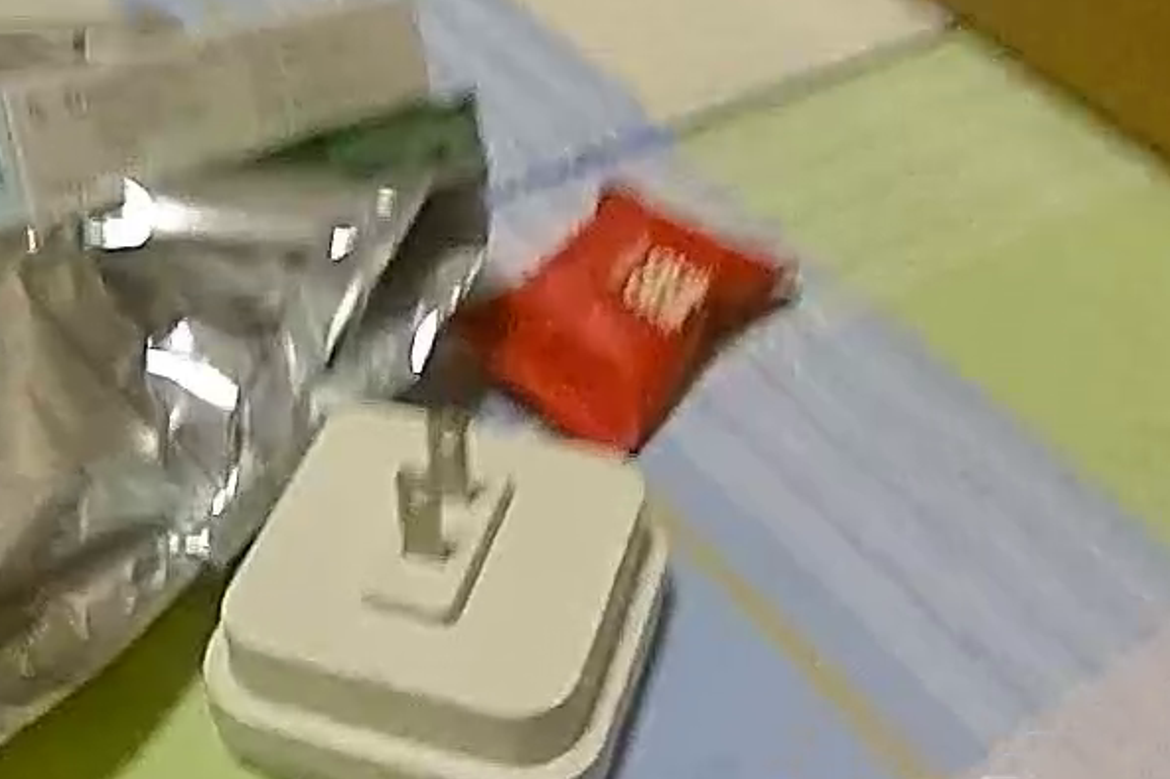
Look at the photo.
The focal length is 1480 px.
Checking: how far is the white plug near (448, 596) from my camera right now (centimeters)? 21.3 centimeters
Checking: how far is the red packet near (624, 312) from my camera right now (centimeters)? 27.9 centimeters
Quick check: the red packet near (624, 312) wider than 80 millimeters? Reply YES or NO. NO
